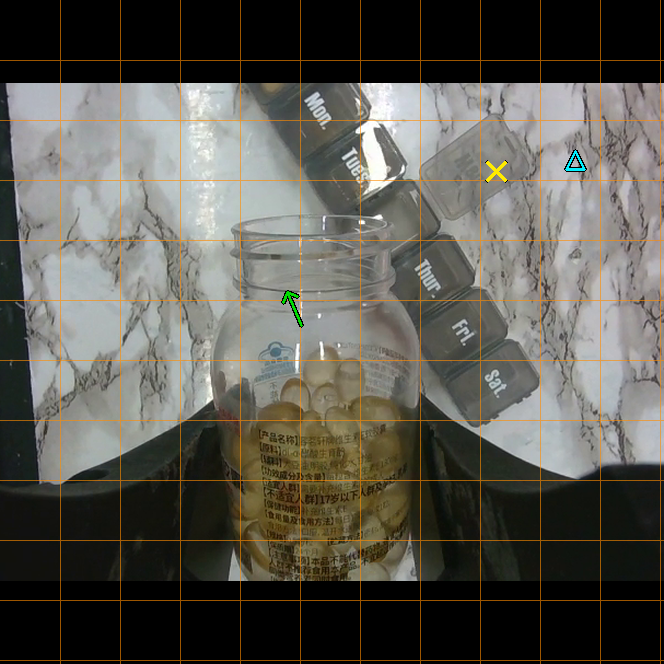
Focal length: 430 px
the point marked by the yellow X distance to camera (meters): 0.21
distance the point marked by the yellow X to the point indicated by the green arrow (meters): 0.17
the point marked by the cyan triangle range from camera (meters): 0.21
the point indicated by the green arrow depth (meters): 0.09
